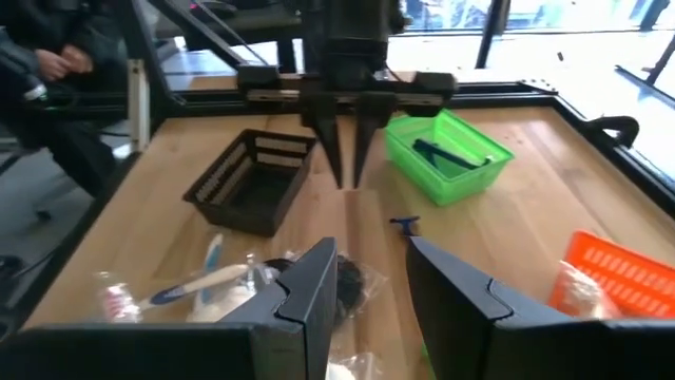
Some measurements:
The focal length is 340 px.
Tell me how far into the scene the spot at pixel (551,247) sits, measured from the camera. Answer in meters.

About 0.389 m

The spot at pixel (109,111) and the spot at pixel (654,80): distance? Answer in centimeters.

About 357.3 cm

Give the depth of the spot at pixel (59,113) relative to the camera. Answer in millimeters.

About 614 mm

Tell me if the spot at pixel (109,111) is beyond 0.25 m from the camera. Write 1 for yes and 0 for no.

1

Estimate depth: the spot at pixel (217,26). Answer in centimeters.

About 65.0 cm

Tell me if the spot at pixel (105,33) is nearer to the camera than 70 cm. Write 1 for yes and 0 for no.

0

